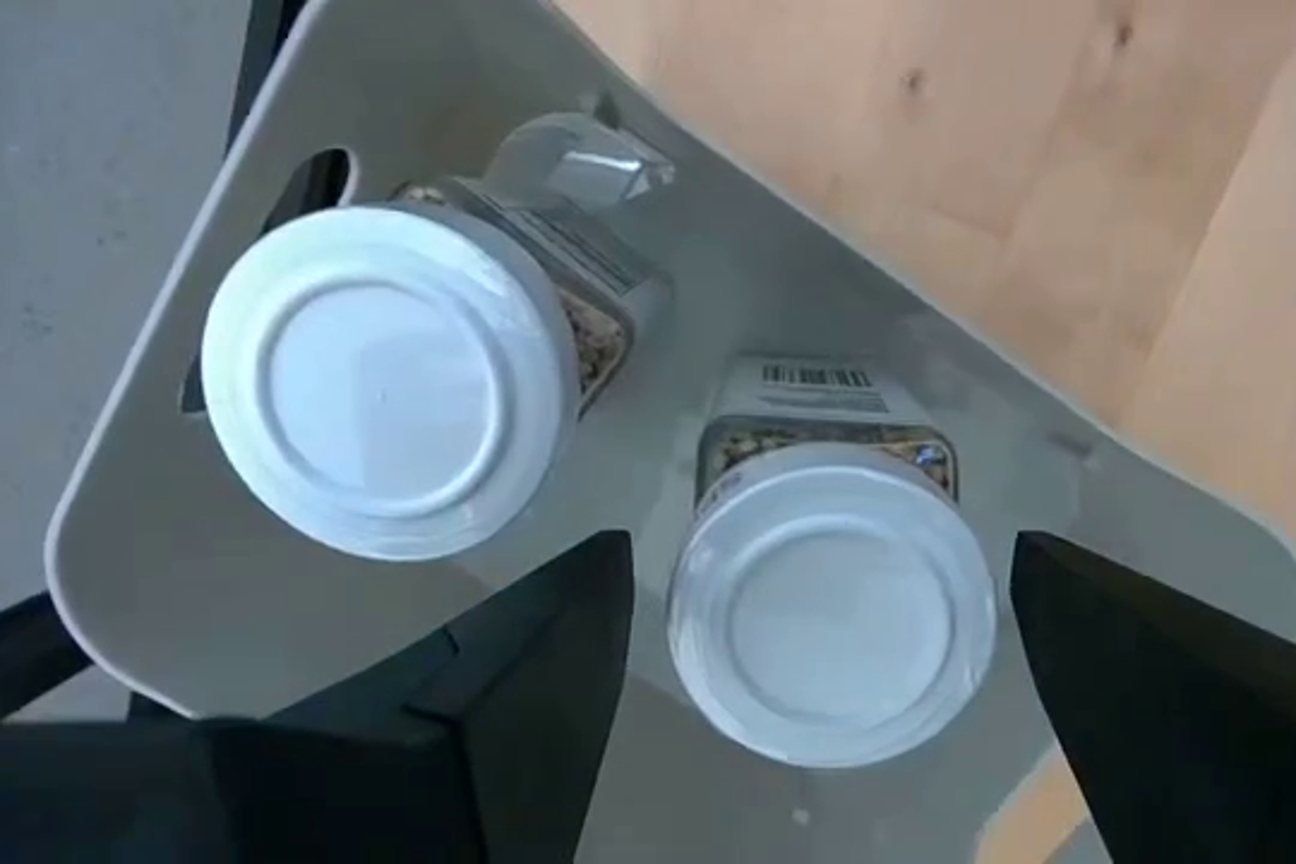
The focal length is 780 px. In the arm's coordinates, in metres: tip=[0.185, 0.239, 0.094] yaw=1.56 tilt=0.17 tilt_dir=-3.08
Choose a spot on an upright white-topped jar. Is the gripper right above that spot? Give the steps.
Upright white-topped jar: pixel (831, 598)
Spot straight below the gripper: (826, 575)
Offset right in the image ~ -0.001 m
Offset up in the image ~ 0.002 m
Image right, in the arm's axes = (cos(yaw), sin(yaw)) = (cos(1.56), sin(1.56)) = (0.011, 1.000)
Image up, in the arm's axes = (-sin(yaw), cos(yaw)) = (-1.000, 0.011)
Move = offset right * image right + offset up * image up = -0.001 * (0.011, 1.000) + 0.002 * (-1.000, 0.011) = (-0.002, -0.001) m
Goal = tip + move = (0.185, 0.239) + (-0.002, -0.001) = (0.183, 0.238) m
Length of the move = sqrt((-0.002)**2 + (-0.001)**2) = 0.002 m
Lined up (within 0.02 m)? 0.002 < 0.02, so yes
